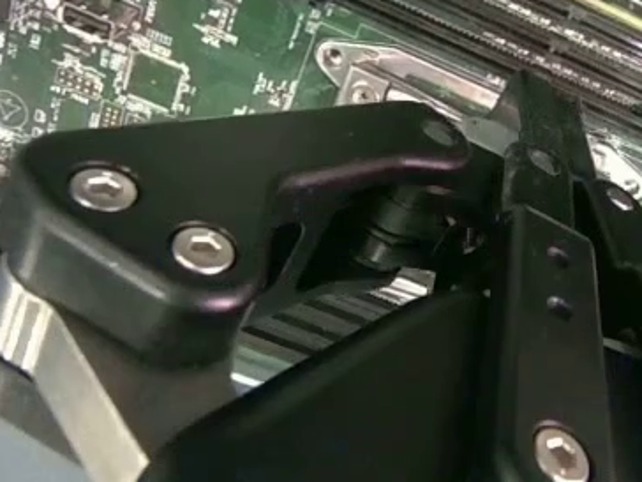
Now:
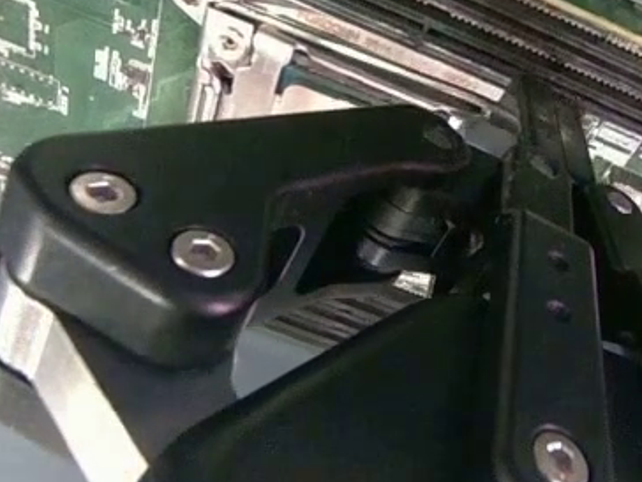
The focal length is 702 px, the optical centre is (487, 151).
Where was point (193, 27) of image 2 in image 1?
[329, 87]
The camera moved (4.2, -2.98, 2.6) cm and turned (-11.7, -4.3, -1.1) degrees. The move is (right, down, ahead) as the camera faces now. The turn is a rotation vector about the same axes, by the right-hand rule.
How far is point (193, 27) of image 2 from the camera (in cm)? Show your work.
In image 1: (329, 87)
Lens distortion: small
With the camera's turn undone = (329, 87) rotated by (11.7, 4.3, 1.1) degrees = (381, -63)
Parallax in x = 381 - 193 = 188 px
Pixels from centre = 381 - 487 = -106 px
Depth = (focal length × move right - pixels from centre × move ahead) / parallax = (702 × 4.2 - (-106) × 2.6) / 188 = (2948.4 - (-275.6)) / 188 = 3224 / 188 = 17.1 cm
